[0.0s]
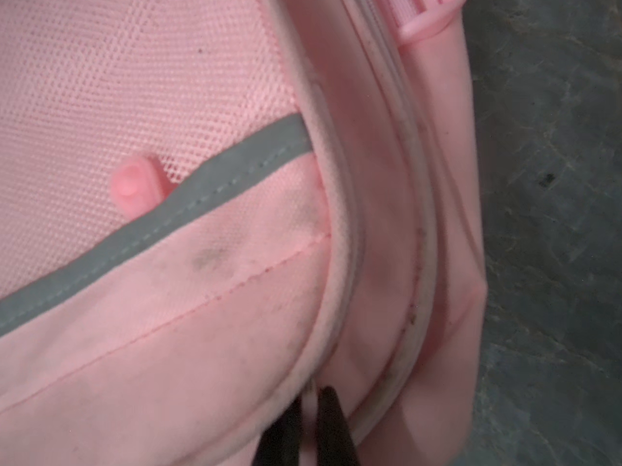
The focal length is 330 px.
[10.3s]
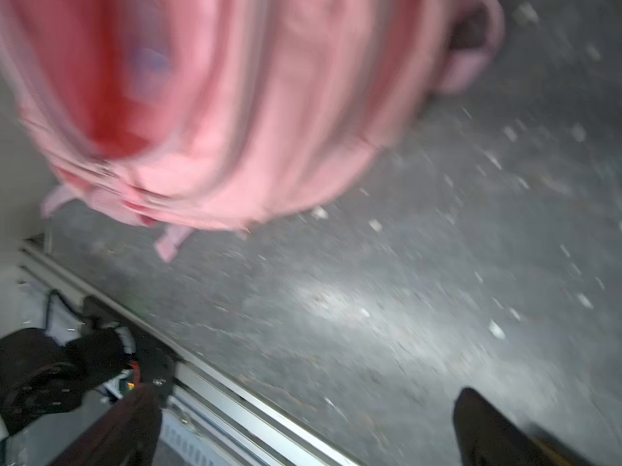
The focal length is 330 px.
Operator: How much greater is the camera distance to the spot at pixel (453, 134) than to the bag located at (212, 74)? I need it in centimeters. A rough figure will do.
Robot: around 6cm
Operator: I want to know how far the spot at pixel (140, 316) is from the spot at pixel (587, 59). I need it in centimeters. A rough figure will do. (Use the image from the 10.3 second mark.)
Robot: around 51cm
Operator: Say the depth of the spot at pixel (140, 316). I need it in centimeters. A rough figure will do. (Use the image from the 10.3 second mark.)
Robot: around 44cm
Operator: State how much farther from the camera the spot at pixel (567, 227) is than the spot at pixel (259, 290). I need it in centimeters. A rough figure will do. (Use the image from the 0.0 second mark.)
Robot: around 9cm
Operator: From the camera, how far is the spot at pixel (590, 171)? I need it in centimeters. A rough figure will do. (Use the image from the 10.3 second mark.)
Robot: around 21cm
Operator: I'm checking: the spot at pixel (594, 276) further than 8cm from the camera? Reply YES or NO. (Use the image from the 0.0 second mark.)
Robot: YES
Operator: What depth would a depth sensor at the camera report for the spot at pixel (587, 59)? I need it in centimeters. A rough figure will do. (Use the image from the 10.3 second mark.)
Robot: around 20cm
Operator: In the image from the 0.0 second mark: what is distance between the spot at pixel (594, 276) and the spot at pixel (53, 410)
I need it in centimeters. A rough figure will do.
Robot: around 23cm
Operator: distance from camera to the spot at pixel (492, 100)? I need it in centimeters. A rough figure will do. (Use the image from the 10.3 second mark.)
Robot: around 23cm
